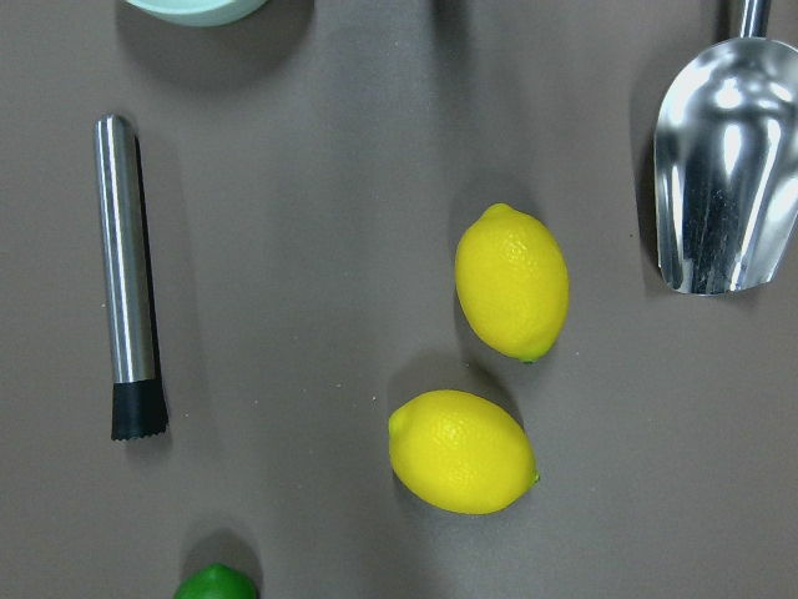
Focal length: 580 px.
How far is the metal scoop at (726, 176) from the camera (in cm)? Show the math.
Physical size: about 14.6 cm
Edge pixels: (726, 41), (726, 291)
Apparent size = 291 - 41 = 250 px
Depth = focal length * physical size / apparent size = 580 * 14.6 / 250 = 33.9 cm
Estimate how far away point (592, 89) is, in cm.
37.4
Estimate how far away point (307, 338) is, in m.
0.378
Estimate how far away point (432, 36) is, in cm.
37.9
